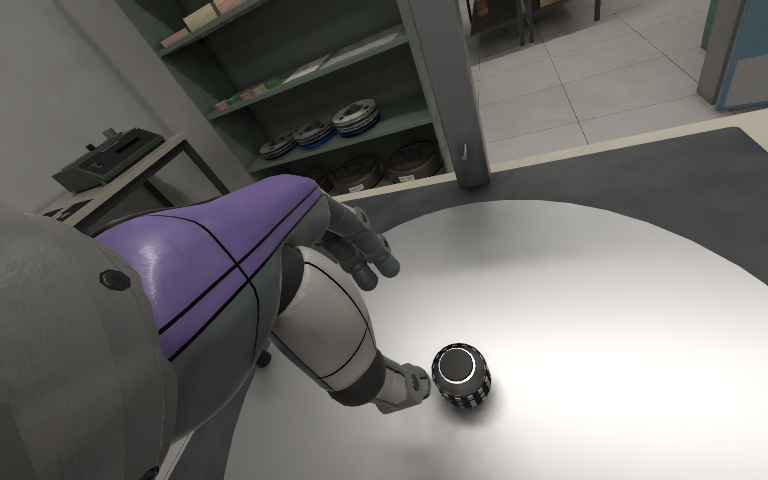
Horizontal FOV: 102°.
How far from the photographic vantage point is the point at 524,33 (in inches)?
137.14

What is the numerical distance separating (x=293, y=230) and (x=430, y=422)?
18.3 centimetres

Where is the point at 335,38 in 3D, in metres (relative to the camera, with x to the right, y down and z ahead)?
(-0.272, -1.129, 1.769)

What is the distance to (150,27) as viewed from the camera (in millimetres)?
1639

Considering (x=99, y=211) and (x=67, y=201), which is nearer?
(x=99, y=211)

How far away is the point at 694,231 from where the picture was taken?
256mm

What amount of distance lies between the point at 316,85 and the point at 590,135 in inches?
65.53

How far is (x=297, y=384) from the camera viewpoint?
10.85 inches

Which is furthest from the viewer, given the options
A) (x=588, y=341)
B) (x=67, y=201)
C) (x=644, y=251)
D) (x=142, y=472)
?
(x=67, y=201)

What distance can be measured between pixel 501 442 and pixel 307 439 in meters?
0.140

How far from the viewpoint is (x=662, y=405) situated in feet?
0.579

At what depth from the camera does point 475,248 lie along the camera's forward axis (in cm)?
31.0

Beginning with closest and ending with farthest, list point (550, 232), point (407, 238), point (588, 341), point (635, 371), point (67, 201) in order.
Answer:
point (635, 371) < point (588, 341) < point (550, 232) < point (407, 238) < point (67, 201)

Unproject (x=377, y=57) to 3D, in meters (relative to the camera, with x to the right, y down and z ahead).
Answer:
(-0.037, -1.036, 1.793)

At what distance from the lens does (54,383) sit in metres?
0.034

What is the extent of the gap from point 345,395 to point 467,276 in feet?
0.679

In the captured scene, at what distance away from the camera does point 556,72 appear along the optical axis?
8.320 ft

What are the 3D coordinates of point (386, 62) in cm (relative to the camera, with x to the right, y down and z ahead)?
(1.4, -101.3, 180.2)

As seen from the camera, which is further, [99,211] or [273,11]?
[273,11]

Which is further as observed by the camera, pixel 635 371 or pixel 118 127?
pixel 118 127

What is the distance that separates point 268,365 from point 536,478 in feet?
0.767

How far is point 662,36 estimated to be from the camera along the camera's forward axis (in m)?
2.312

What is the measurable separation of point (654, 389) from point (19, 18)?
310.8cm
